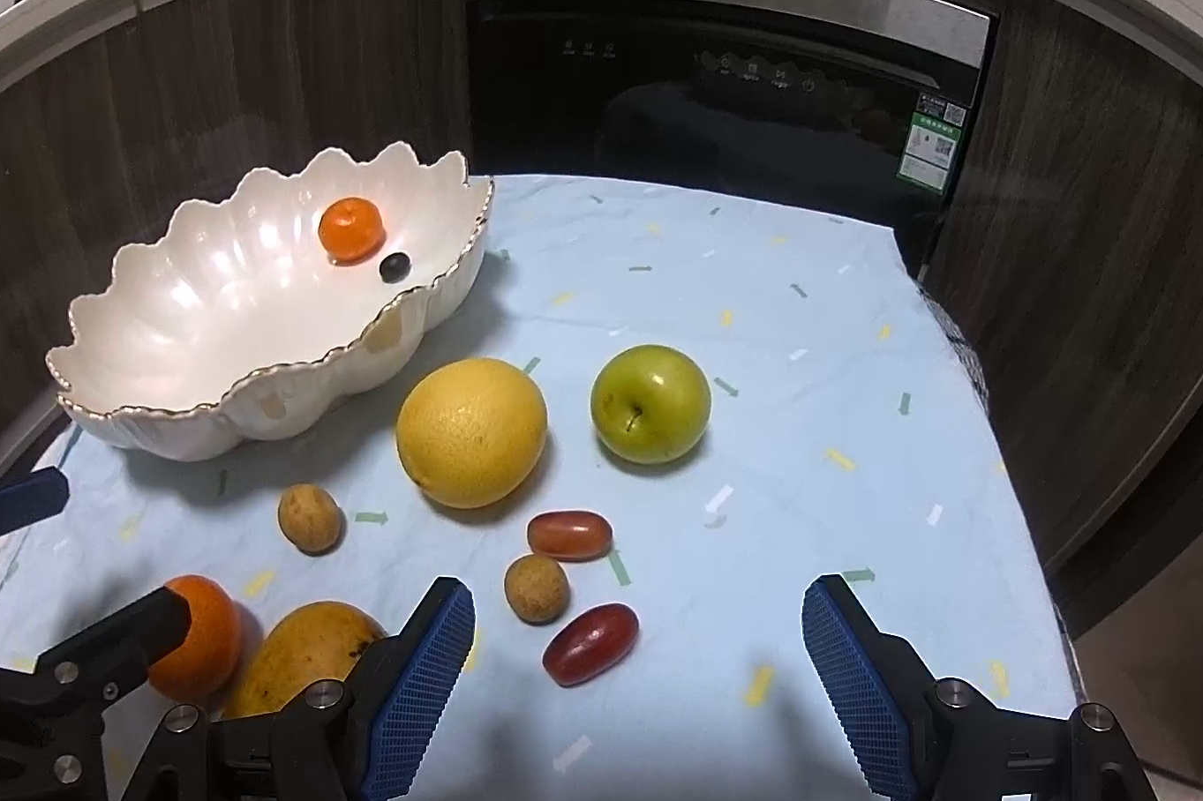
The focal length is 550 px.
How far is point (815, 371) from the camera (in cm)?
27.0
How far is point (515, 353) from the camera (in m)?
0.273
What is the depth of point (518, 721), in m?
0.151
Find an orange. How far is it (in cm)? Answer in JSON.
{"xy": [352, 229], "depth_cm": 30.3}
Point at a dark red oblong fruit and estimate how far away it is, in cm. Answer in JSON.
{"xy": [602, 636], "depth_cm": 16.0}
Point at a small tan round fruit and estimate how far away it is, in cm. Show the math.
Position in the image: (538, 587)
Opposite edges: (526, 556), (548, 622)
Apparent size = sqrt((548 - 526)**2 + (622 - 556)**2) = 70 px
True size ~ 2.3 cm
Depth = focal length * true size / apparent size = 550 * 2.3 / 70 = 18.1 cm
